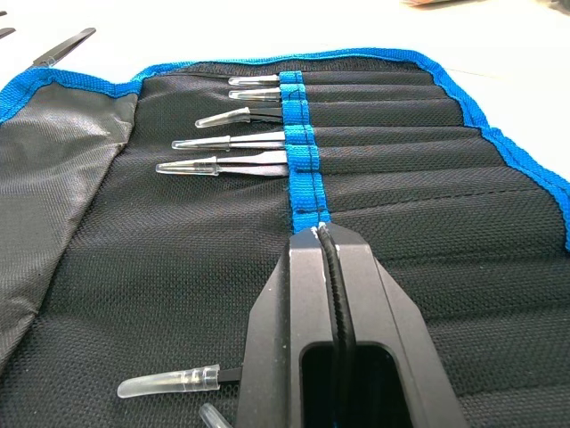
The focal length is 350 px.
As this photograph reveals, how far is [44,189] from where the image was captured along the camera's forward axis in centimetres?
13.6

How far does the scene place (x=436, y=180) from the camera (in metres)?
0.134

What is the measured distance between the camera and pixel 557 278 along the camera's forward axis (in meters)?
0.105

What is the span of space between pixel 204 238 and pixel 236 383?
0.047 meters

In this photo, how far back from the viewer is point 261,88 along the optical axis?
0.618 feet

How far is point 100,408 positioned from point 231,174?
0.089 meters

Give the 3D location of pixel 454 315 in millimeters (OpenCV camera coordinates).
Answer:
(48, 29, 99)

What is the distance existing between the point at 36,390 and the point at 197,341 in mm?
42

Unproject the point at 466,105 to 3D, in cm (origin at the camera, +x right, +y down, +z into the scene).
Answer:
(8.9, -5.3, 17.2)

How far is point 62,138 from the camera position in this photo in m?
0.159

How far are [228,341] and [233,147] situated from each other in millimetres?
85

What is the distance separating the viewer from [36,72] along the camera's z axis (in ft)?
0.588

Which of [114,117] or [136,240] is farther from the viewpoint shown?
[114,117]

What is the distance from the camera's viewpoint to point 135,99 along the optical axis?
181 millimetres

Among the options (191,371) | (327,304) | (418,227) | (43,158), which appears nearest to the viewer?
(327,304)

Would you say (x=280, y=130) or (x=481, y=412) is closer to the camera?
(x=481, y=412)

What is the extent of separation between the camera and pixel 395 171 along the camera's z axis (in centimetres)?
14.0
